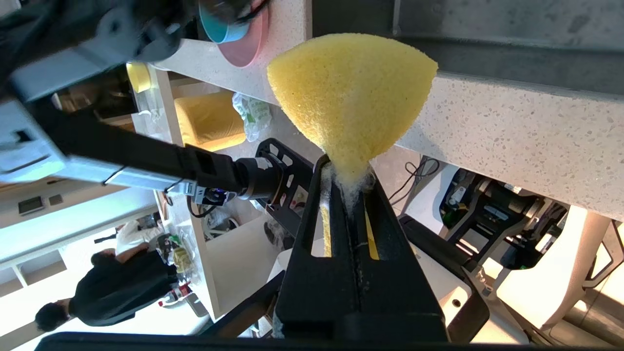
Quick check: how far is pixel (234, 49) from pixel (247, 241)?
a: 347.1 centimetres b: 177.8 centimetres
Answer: b
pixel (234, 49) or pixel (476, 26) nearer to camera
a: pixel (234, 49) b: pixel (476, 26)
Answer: b
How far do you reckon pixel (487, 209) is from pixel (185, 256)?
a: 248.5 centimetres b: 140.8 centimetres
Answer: b
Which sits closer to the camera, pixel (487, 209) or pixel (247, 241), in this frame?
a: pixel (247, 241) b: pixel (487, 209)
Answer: b
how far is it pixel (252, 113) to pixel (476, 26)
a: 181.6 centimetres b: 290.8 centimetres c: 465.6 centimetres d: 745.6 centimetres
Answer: a
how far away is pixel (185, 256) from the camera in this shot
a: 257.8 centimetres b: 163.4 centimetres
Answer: b
